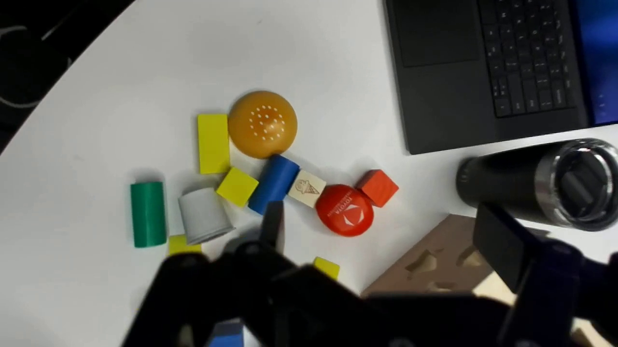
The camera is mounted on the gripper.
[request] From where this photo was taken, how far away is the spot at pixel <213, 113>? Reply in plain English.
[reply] It's 0.372 m away.
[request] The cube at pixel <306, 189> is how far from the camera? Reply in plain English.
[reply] It's 0.363 m away.
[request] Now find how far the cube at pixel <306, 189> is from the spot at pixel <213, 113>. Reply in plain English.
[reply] About 0.127 m.
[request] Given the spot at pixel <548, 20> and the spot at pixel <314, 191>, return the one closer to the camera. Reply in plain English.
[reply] The spot at pixel <314, 191>, by the look of it.
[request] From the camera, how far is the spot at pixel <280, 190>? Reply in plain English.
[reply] 0.361 m.
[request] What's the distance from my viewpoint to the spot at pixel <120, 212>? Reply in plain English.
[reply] About 0.354 m.
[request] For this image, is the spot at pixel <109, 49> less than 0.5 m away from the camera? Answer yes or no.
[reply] Yes
